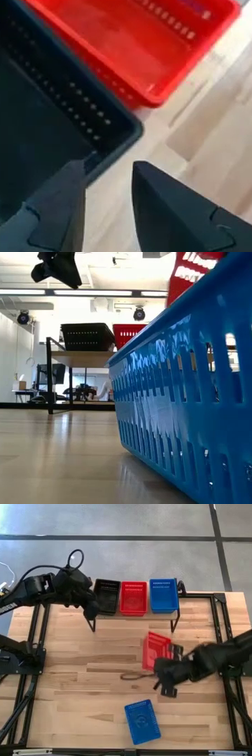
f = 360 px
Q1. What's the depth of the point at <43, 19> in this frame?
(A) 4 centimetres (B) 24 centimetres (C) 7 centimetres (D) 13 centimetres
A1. (B) 24 centimetres

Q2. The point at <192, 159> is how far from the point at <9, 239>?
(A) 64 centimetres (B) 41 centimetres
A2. (B) 41 centimetres

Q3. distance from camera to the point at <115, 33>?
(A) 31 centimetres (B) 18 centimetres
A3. (A) 31 centimetres

